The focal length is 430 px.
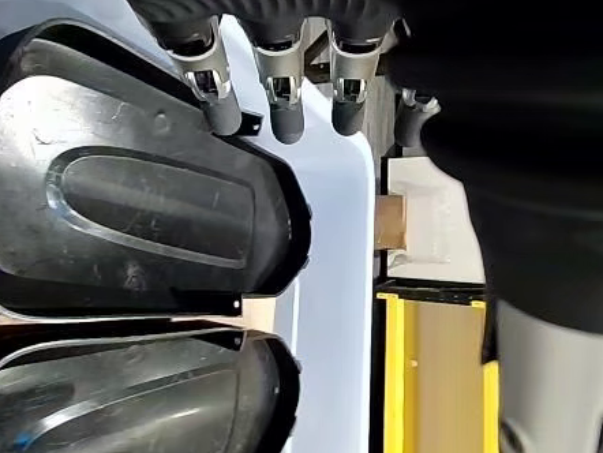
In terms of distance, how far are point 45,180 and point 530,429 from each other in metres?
0.279

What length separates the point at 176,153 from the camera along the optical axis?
1.123 feet

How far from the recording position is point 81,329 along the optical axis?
9.94 inches

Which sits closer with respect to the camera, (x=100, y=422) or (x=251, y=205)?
(x=100, y=422)

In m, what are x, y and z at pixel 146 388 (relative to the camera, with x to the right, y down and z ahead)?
(-0.113, 0.119, 0.318)

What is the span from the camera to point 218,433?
380 millimetres

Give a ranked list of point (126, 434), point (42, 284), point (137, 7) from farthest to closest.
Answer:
point (126, 434) > point (42, 284) > point (137, 7)

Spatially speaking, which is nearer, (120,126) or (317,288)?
(120,126)

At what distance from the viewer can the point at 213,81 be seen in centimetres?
14.5

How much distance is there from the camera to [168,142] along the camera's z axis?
1.101ft

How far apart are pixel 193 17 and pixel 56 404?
0.264 m

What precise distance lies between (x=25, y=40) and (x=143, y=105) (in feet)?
0.345

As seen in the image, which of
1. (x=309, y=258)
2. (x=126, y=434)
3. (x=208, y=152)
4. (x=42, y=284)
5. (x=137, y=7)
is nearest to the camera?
(x=137, y=7)

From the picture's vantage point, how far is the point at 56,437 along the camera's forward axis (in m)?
0.265

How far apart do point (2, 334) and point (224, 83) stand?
0.627 feet

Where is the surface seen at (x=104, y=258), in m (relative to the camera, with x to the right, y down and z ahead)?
(-0.132, 0.021, 0.290)

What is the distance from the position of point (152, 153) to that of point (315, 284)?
0.200 meters

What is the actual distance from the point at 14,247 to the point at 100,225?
53 millimetres

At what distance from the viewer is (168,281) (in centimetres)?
33.2

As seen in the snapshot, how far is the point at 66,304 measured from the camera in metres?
0.267

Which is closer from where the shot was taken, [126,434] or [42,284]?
[42,284]

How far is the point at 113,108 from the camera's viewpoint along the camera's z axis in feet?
0.975

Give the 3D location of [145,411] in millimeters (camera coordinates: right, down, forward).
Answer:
(-114, 136, 318)
